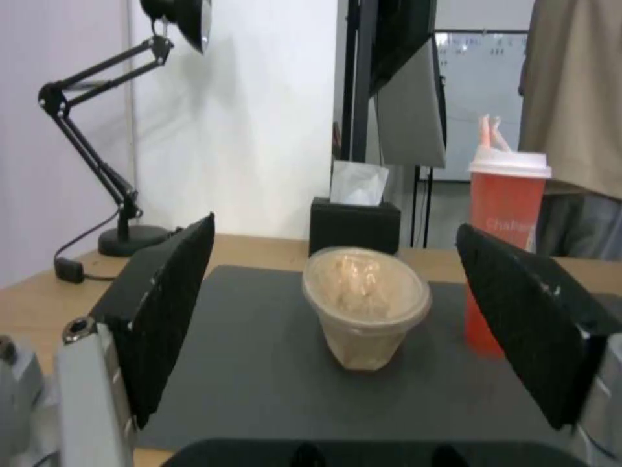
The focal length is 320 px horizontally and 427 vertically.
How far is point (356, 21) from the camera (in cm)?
104.1
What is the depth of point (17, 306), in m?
0.440
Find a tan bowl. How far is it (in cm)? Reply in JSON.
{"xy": [367, 305], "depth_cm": 42.2}
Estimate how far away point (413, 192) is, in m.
2.748
